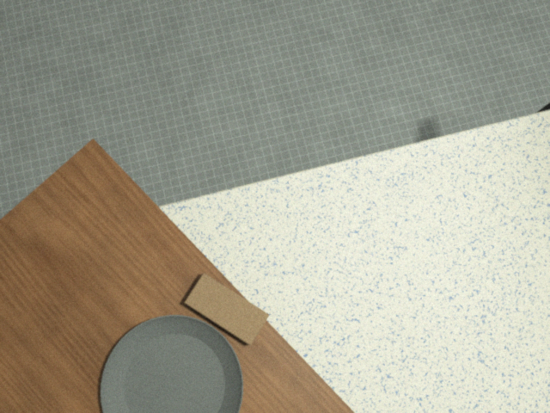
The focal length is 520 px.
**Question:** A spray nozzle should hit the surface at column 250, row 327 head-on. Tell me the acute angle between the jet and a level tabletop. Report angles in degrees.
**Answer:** 90

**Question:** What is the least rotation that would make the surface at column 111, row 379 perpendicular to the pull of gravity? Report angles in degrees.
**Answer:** 40

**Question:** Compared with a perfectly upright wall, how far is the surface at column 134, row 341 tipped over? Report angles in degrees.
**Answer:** 53

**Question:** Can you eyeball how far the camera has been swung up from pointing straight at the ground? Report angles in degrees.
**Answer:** 12

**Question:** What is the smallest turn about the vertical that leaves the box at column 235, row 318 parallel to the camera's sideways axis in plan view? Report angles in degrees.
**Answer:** 32

